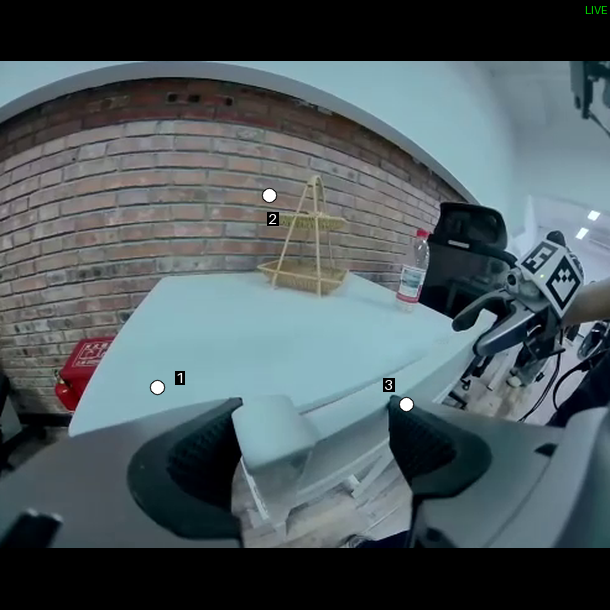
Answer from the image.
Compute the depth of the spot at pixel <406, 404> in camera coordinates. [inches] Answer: Looks like 2.4 inches.
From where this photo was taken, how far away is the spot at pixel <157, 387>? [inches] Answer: It's about 7.2 inches away.
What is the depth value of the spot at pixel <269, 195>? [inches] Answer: Maybe 24.5 inches.
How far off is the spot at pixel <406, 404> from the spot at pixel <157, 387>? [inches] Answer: roughly 10.1 inches
